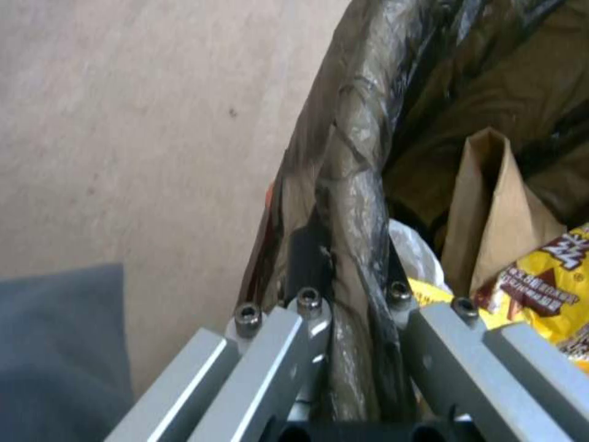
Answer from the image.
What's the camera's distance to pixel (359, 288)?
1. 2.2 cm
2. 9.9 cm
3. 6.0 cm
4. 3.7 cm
2.

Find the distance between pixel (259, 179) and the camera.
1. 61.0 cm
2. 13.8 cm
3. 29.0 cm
1.

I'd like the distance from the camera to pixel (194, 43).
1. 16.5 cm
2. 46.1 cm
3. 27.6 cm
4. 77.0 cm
4.

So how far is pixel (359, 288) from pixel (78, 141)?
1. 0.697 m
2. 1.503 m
1.

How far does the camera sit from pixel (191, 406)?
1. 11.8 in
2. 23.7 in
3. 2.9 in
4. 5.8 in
3.

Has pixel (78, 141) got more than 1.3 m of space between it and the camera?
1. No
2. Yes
1.

